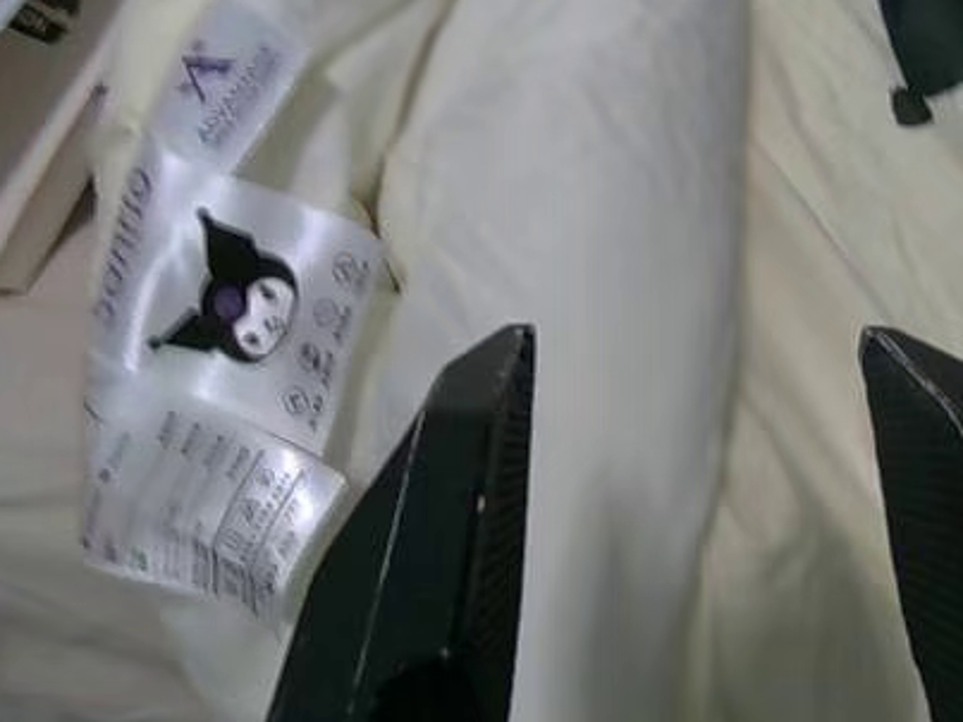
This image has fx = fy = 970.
Prompt: How wide is the paper tag @ (232, 288) where the fingers would close on it (centimetres)?
Response: ~7.0 centimeters

Prompt: How far does the camera sit from the paper tag @ (232, 288) (centimetres)?
Response: ~25.2 centimeters

